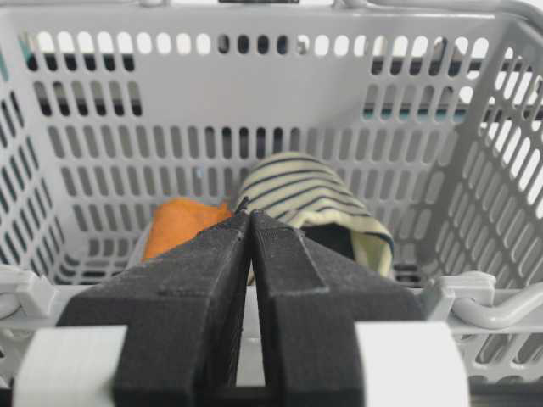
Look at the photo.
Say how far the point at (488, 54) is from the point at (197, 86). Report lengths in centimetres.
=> Approximately 23 cm.
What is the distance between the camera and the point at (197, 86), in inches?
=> Estimated at 17 in.
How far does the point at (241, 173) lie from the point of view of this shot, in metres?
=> Estimated at 0.50 m.
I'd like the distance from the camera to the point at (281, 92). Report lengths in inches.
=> I'd estimate 17 in.
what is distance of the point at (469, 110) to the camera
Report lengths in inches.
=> Approximately 18 in.
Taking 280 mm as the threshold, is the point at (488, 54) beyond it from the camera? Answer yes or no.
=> Yes.
